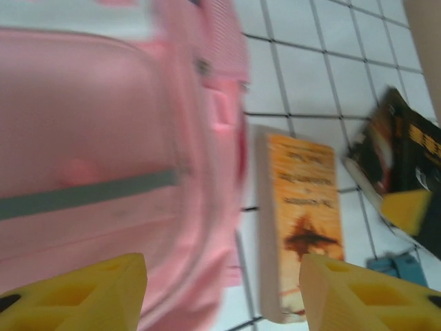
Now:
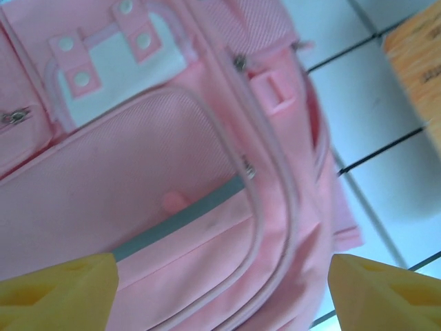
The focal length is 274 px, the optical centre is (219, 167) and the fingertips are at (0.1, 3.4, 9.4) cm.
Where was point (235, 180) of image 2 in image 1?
[165, 173]
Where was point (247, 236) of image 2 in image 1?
[156, 241]
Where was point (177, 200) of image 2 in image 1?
[83, 172]
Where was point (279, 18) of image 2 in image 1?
[241, 56]
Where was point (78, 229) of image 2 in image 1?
out of view
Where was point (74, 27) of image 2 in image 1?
out of view
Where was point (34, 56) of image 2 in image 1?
out of view
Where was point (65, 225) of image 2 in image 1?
out of view
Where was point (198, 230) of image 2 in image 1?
[104, 215]
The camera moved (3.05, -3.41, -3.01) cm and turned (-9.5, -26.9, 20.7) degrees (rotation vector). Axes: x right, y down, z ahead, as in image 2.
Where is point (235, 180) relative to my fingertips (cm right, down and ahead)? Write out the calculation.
Same point in image 1: (165, 173)
Lens distortion: small
Corrected for the turn = (165, 173) rotated by (9.5, 26.9, -20.7) degrees = (291, 123)
Disparity in y = 123 - 180 = -57 px
Pixels from centre = 123 - 167 = -44 px
Depth = (focal length * move down - pixels from centre * move ahead) / disparity = (274 * (-3.41) - (-44) * (-3.01)) / (-57) = (-934.34 - 132.44) / (-57) = -1066.78 / (-57) = 18.7 cm
Right of the camera = (x - centre x) * depth / focal length = (235 - 219) * 18.7 / 274 = 1.1 cm
Down from the camera = (y - centre y) * depth / focal length = (180 - 167) * 18.7 / 274 = 0.9 cm
From the fingertips = (right, down, depth) - fingertips = (1.1, 0.9, 18.7) - (0.1, 3.4, 9.4) = (1.0, -2.5, 9.3) cm
Would closing now pinch that exact spot? no
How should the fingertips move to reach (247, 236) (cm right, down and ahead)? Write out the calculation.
Same point in image 1: (156, 241)
Lens distortion: small
Corrected for the turn = (156, 241) rotated by (9.5, 26.9, -20.7) degrees = (307, 189)
Disparity in x = 307 - 247 = 60 px
Pixels from centre = 307 - 219 = 88 px
Depth = (focal length * move right - pixels from centre * move ahead) / disparity = (274 * 3.05 - 88 * (-3.01)) / 60 = (835.7 - (-264.88)) / 60 = 1100.58 / 60 = 18.3 cm
Right of the camera = (x - centre x) * depth / focal length = (247 - 219) * 18.3 / 274 = 1.9 cm
Down from the camera = (y - centre y) * depth / focal length = (236 - 167) * 18.3 / 274 = 4.6 cm
From the fingertips = (right, down, depth) - fingertips = (1.9, 4.6, 18.3) - (0.1, 3.4, 9.4) = (1.8, 1.2, 8.9) cm
Would closing now pinch that exact spot? no
